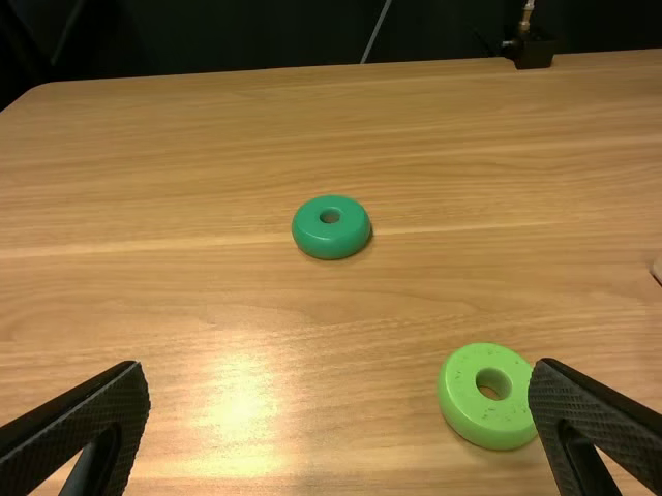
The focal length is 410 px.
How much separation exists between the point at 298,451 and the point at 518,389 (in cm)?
11.2

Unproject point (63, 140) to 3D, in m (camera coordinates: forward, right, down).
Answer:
(0.440, -0.298, -0.117)

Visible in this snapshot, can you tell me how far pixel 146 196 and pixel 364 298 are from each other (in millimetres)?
223

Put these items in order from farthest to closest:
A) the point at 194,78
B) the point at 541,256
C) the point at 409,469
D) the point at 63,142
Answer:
the point at 194,78 > the point at 63,142 > the point at 541,256 > the point at 409,469

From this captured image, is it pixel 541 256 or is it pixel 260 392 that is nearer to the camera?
pixel 260 392

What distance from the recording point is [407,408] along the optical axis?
211 millimetres

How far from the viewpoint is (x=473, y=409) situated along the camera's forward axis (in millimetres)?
189

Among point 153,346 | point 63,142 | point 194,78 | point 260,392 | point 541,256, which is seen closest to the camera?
point 260,392

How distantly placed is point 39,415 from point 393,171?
338mm

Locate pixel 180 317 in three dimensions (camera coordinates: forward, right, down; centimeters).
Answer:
(26.0, -9.9, 4.6)

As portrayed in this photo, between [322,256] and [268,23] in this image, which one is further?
[268,23]

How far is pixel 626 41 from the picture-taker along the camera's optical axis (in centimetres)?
60.3

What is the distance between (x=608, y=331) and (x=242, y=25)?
0.571 metres

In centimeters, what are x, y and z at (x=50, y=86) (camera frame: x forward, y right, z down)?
(55.7, -39.6, -22.3)

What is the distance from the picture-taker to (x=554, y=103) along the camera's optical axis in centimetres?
45.7

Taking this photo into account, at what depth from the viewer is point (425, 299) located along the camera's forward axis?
262 millimetres

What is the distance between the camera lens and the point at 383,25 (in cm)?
58.1

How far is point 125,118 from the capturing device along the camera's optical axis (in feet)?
1.548

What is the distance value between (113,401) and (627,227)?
352mm

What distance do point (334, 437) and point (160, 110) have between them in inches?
17.21

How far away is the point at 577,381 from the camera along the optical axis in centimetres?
7.1

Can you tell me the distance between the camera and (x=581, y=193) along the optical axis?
0.335 metres
